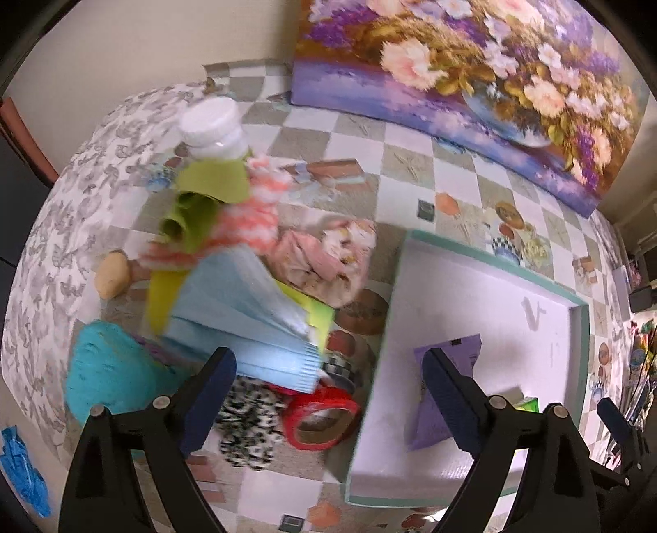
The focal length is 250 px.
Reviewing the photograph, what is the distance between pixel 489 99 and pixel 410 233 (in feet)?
0.840

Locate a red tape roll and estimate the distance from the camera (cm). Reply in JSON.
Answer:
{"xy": [320, 417], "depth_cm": 18.3}

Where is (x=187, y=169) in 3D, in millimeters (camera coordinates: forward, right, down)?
(156, -107, -86)

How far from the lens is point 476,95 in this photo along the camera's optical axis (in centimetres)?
22.3

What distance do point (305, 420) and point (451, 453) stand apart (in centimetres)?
14.0

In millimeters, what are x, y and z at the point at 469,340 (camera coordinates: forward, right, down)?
(177, 116, 48)

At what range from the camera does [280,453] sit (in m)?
0.171

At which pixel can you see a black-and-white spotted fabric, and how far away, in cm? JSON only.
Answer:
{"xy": [246, 422], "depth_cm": 15.9}

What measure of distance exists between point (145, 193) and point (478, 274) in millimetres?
397

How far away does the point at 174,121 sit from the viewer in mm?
288

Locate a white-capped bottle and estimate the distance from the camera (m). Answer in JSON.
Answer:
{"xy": [216, 129], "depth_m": 0.149}

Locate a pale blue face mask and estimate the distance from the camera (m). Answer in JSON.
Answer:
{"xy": [242, 323], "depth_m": 0.120}

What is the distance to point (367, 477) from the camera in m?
0.164

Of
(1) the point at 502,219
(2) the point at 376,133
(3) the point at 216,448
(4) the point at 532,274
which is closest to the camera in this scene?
(3) the point at 216,448

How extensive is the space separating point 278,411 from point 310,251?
123mm

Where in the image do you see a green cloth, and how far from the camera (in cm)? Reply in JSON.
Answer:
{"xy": [197, 204], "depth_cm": 14.1}

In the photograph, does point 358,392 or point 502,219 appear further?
point 502,219

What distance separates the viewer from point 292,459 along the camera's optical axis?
17.0 cm

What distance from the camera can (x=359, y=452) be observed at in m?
0.172

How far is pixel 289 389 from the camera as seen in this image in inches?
6.03

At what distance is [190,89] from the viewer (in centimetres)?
32.3

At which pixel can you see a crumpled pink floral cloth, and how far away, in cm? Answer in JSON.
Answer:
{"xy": [328, 258], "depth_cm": 19.5}

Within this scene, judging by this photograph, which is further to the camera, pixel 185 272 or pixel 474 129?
pixel 474 129
